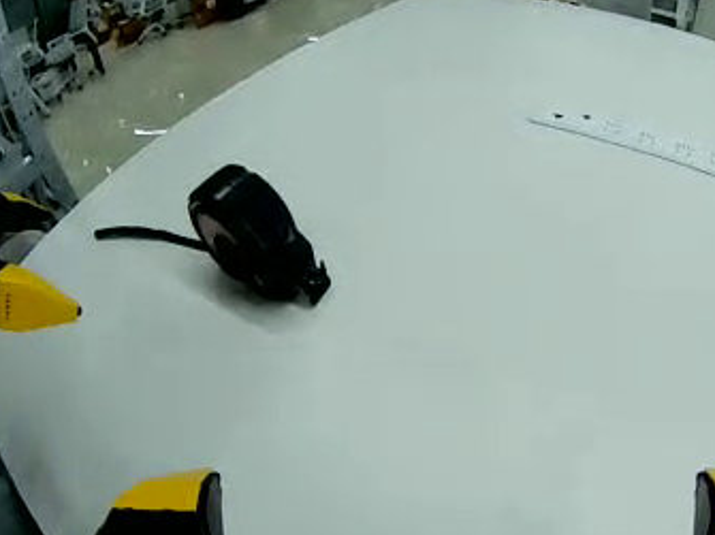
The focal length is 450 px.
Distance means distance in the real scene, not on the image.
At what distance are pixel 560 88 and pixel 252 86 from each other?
1.436 feet

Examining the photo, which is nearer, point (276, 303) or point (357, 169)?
point (276, 303)

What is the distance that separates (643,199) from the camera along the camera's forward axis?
1.106 feet

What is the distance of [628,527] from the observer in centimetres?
17.4

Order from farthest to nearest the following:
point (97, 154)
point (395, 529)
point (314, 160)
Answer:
point (97, 154), point (314, 160), point (395, 529)

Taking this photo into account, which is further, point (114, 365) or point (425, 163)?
point (425, 163)

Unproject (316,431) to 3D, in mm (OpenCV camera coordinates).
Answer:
(-27, 95, 252)

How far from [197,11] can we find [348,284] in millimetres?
4995

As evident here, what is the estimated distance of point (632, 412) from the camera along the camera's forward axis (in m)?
0.217

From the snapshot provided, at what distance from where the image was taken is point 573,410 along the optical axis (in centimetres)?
22.8

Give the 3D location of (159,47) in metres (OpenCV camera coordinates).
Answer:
(-2.180, -2.190, 3.966)

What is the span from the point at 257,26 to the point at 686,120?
4.156 metres

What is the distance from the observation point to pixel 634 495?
0.184 m

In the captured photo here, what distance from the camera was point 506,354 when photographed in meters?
0.263

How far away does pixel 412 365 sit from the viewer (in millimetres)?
271

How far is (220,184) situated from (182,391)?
14.1cm

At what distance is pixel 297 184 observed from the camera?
42.6cm

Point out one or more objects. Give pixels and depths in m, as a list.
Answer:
- tape [255,231]: 0.289 m
